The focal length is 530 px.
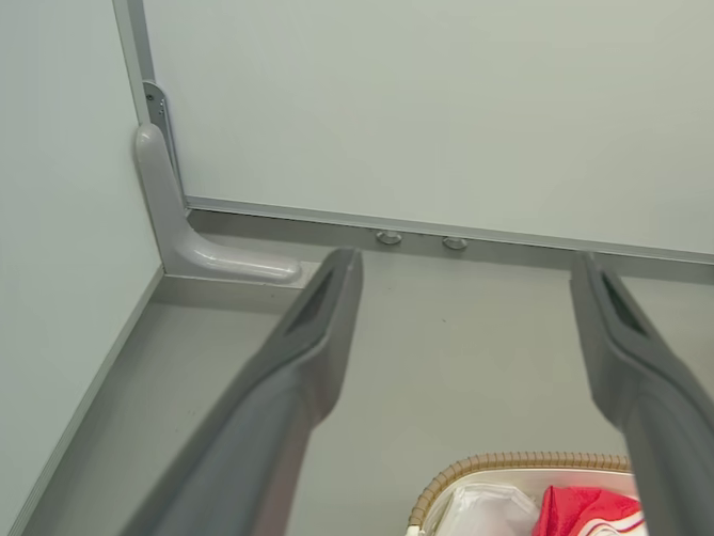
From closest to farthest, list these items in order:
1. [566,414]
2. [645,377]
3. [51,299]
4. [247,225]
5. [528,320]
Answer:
[645,377]
[51,299]
[566,414]
[528,320]
[247,225]

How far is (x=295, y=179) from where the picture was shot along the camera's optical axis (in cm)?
70.5

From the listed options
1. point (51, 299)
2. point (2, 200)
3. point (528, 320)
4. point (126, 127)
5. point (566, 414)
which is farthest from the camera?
point (528, 320)

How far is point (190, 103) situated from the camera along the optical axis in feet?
2.12

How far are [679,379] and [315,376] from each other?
0.175 feet

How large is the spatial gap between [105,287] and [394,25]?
1.290 ft

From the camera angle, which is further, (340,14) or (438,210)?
(438,210)

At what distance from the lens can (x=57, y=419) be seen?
1.548 ft

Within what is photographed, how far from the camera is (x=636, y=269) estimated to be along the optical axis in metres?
0.80

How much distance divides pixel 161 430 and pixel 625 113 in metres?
0.64

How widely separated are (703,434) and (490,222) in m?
0.69

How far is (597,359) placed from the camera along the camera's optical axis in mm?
81

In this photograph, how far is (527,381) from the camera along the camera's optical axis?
25.01 inches

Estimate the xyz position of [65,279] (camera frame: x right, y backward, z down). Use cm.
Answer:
(-23.0, -45.8, 0.8)

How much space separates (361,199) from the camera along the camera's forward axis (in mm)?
716

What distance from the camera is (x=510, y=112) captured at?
0.61 metres

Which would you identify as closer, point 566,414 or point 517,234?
point 566,414

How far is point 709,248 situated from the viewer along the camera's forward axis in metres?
0.71

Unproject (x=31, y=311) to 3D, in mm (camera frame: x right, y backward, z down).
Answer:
(-234, -418, 30)

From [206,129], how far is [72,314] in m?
0.29

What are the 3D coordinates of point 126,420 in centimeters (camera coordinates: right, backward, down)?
(-23.6, -59.3, 15.7)

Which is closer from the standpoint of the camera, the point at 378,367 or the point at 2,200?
the point at 2,200

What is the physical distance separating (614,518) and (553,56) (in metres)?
0.47
